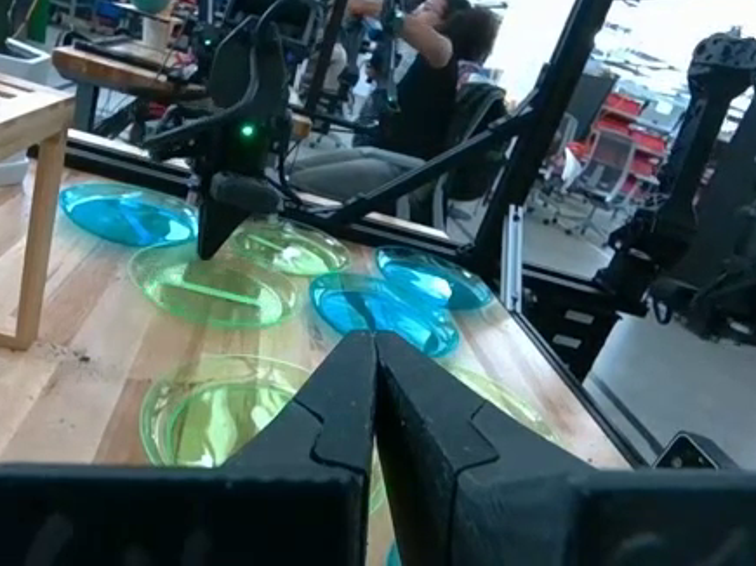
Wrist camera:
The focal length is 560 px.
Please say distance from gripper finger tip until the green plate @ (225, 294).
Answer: 43.2 centimetres.
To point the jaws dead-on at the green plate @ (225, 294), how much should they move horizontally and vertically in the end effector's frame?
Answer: Left 10.7 centimetres / down 15.7 centimetres.
